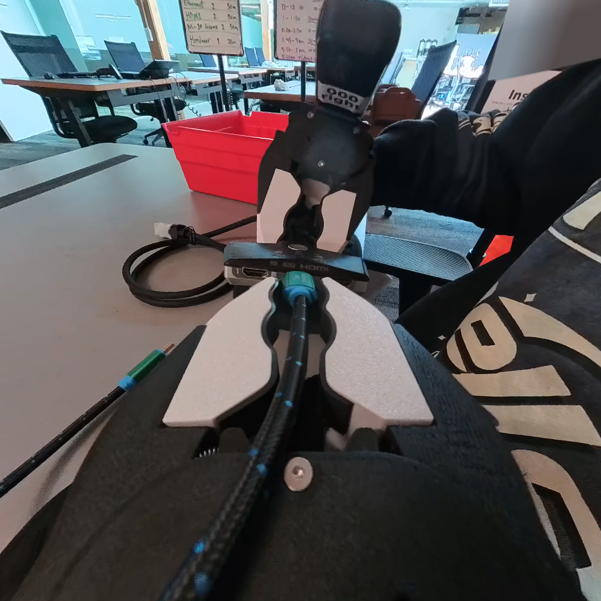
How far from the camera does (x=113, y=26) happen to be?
12.824 feet

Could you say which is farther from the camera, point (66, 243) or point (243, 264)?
point (66, 243)

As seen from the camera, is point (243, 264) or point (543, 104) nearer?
point (243, 264)

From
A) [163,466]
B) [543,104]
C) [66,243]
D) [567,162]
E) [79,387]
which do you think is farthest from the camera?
[66,243]

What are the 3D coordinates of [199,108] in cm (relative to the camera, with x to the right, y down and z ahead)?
(-145.4, -276.6, 363.2)

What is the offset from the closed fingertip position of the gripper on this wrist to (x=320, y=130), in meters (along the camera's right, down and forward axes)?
(0.017, -0.130, 0.064)

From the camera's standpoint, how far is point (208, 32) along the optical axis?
1.112 m

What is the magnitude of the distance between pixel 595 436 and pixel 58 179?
77.9 cm

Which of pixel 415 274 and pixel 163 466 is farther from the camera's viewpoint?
pixel 415 274

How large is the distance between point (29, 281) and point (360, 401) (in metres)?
0.372

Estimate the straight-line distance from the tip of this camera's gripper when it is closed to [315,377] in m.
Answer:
0.087

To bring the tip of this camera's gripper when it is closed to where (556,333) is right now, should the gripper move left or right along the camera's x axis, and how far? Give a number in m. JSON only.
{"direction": "right", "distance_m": 0.146}

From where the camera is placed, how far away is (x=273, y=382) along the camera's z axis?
0.072 metres

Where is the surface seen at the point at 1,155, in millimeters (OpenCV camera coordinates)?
(-3573, -1735, 3009)

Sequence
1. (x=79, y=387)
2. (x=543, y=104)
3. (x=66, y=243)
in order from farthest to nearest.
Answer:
1. (x=66, y=243)
2. (x=543, y=104)
3. (x=79, y=387)

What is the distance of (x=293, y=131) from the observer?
8.16 inches

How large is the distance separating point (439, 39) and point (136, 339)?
6.501 metres

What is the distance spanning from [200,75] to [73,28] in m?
2.571

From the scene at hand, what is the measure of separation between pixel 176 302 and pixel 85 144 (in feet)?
8.765

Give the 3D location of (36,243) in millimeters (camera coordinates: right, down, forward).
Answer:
(-341, -73, 325)

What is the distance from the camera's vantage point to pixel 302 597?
3.6 centimetres

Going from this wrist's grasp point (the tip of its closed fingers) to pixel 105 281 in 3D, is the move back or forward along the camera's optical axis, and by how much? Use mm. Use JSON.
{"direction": "forward", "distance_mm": 131}

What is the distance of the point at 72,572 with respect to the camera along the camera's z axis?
0.038 metres

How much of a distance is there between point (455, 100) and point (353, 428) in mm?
5711

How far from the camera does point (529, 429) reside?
0.137 metres

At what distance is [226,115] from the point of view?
51.0cm

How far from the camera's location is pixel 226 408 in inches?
2.57
